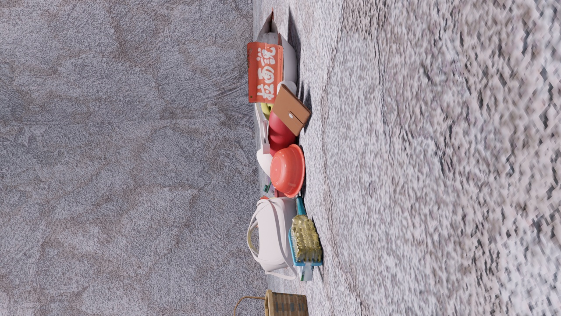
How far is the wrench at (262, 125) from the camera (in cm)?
108.3
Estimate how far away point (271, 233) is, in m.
1.012
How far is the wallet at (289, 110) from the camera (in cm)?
85.7
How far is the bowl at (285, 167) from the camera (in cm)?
96.3
